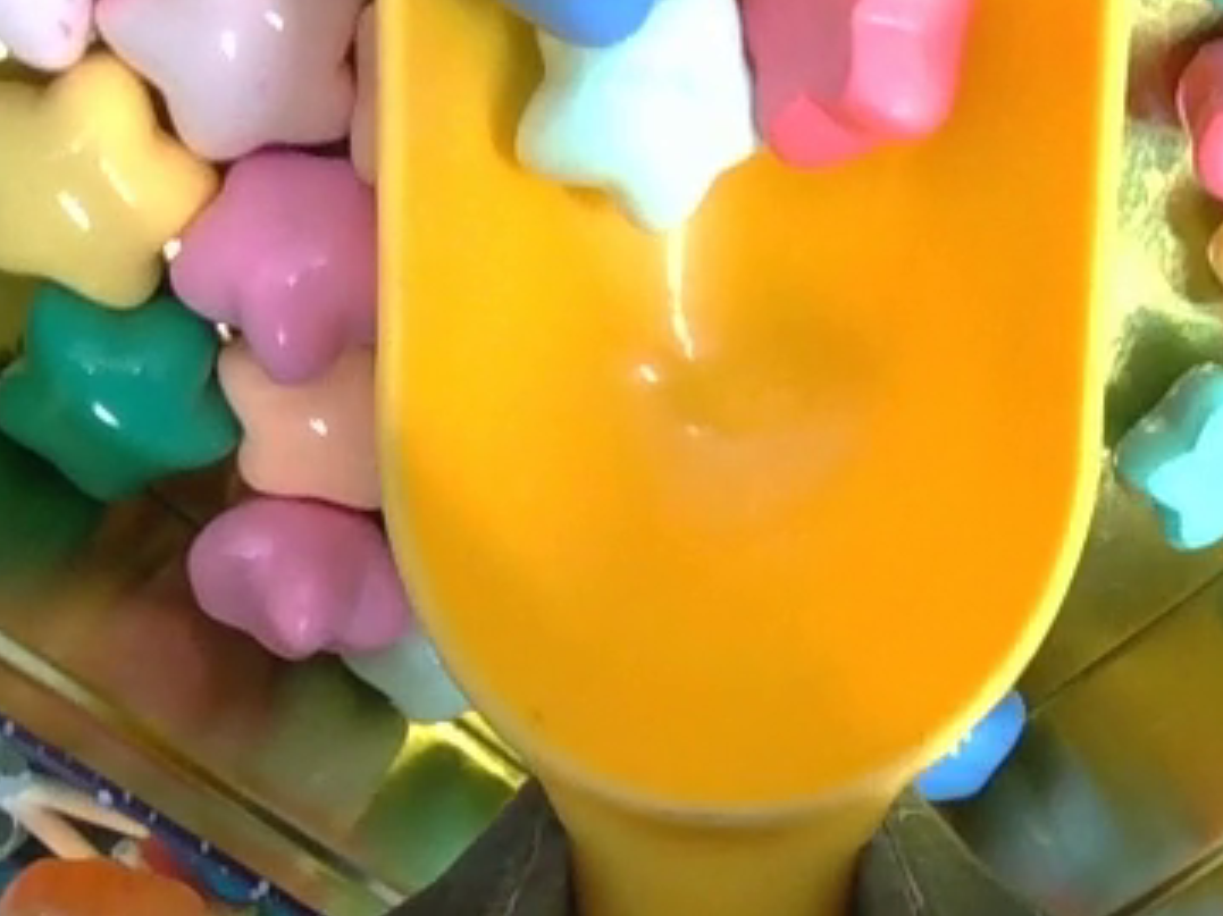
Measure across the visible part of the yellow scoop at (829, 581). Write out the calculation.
Physical size ≈ 5.4 cm
Endpoints: (406, 573), (1060, 586)
Size in the image = √((1060 − 406)² + (586 − 573)²) = 654 px
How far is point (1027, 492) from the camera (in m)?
0.124
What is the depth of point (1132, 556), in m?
0.202
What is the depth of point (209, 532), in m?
0.156
